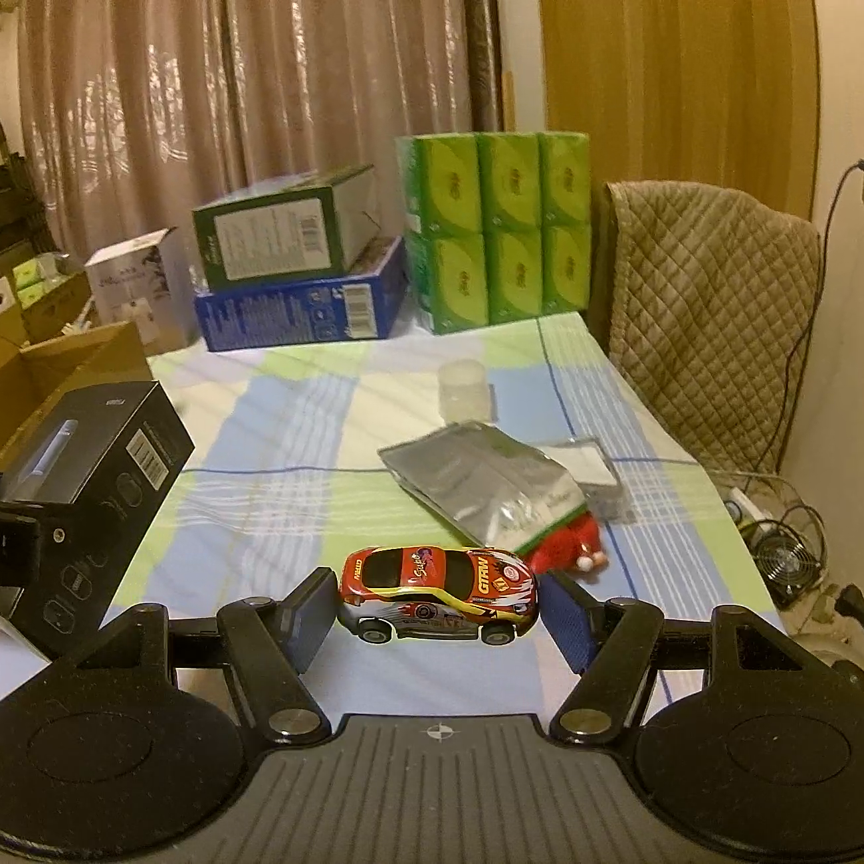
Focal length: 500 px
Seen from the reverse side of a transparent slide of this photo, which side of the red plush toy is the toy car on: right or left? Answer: Right
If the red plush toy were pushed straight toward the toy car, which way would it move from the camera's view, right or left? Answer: Left
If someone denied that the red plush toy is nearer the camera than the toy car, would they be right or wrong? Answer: Right
